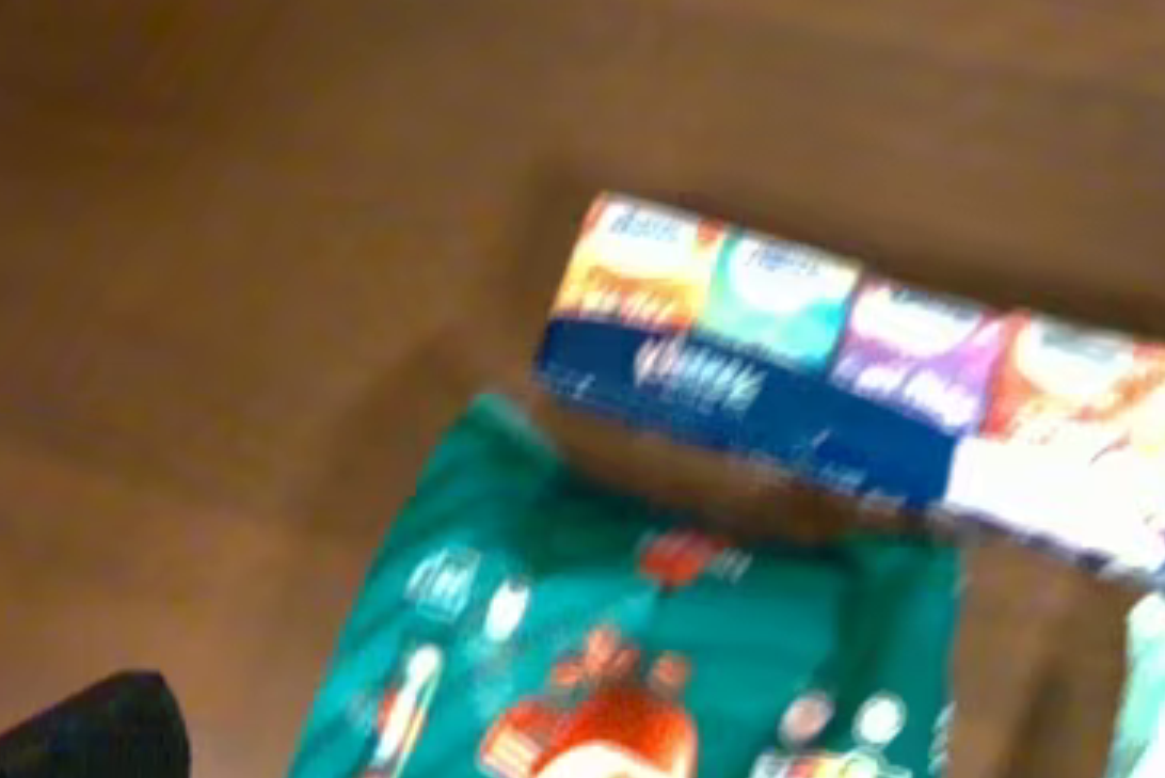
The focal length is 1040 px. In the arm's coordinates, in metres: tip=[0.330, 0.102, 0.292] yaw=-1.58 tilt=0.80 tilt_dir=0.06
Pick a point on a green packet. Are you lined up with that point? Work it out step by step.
Green packet: pixel (628, 741)
Going straight down, the gripper lands at: (777, 731)
Gap right in the image: about -0.045 m
Gap up in the image: about -0.003 m
Image right, in the arm's axes = (cos(yaw), sin(yaw)) = (cos(-1.58), sin(-1.58)) = (-0.009, -1.000)
Image up, in the arm's axes = (-sin(yaw), cos(yaw)) = (1.000, -0.009)
Move = gap right * image right + gap up * image up = -0.045 * (-0.009, -1.000) + (-0.003) * (1.000, -0.009) = (-0.003, 0.045) m
Goal = tip + move = (0.330, 0.102) + (-0.003, 0.045) = (0.327, 0.147) m
Length of the move = sqrt((-0.003)^2 + 0.045^2) = 0.045 m
Lined up (within 0.02 m)? 0.045 >= 0.02, so no
